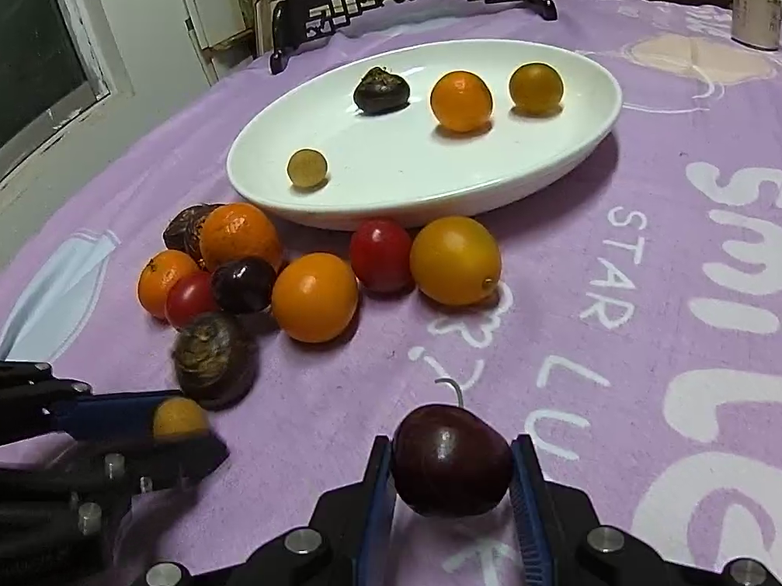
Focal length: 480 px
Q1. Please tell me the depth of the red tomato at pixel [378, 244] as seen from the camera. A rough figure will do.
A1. approx. 19 centimeters

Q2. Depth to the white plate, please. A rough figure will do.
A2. approx. 28 centimeters

